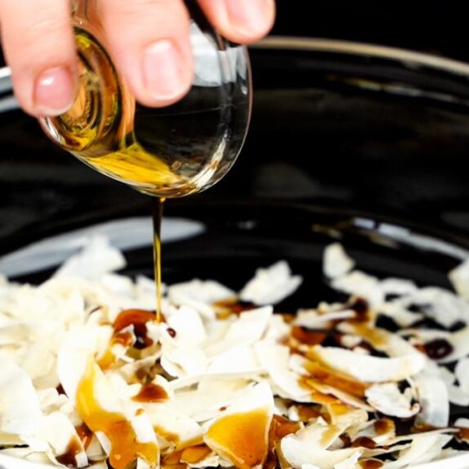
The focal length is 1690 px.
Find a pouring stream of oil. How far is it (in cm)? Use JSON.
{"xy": [158, 256], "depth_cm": 35.5}
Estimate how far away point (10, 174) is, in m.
0.40
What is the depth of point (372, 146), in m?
0.41
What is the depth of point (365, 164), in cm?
41.1
